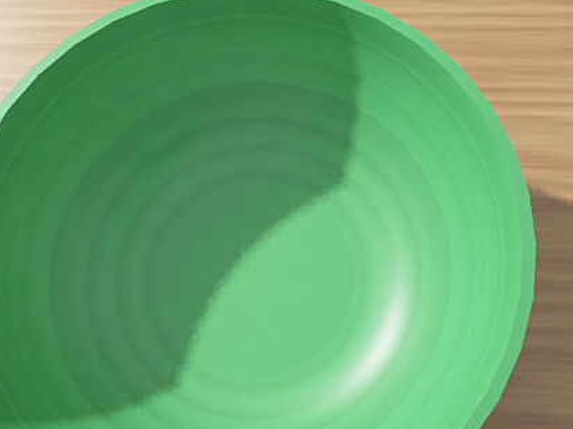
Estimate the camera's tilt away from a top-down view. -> 19 deg
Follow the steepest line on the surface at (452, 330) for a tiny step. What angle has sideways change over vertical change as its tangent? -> 38 deg
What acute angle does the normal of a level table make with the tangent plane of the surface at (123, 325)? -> 55 deg
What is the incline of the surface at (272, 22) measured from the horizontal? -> 65 deg
